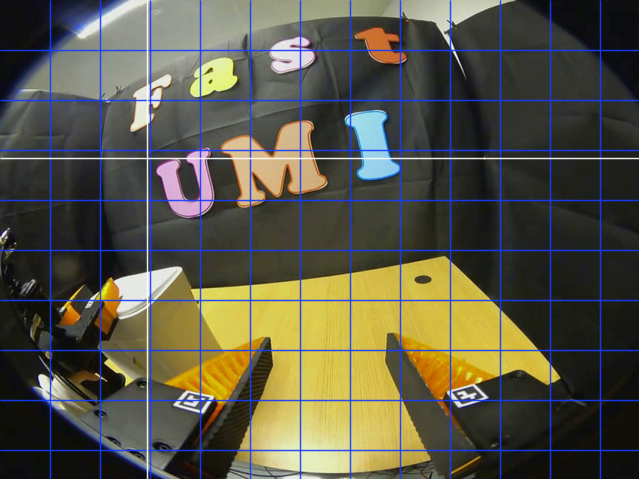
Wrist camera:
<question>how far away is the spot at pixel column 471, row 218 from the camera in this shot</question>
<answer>0.806 m</answer>
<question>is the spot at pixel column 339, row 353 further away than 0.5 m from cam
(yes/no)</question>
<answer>no</answer>
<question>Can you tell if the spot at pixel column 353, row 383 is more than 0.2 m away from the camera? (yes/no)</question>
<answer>yes</answer>
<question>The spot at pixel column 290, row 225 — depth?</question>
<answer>0.867 m</answer>
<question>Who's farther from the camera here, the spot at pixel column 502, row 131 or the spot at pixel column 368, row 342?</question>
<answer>the spot at pixel column 502, row 131</answer>
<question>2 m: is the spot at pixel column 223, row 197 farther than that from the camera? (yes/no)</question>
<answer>no</answer>
